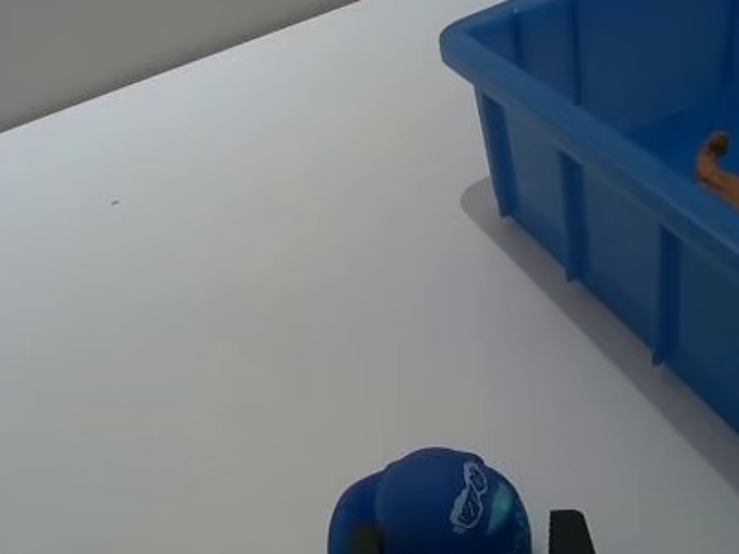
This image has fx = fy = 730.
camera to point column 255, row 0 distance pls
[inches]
18.0 in.

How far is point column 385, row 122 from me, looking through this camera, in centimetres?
34.3 cm.

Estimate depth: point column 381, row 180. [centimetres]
31.3 cm.

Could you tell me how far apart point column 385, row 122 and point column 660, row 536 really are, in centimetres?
22.7 cm.

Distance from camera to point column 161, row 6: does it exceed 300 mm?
Yep.

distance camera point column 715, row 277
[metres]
0.160 m.

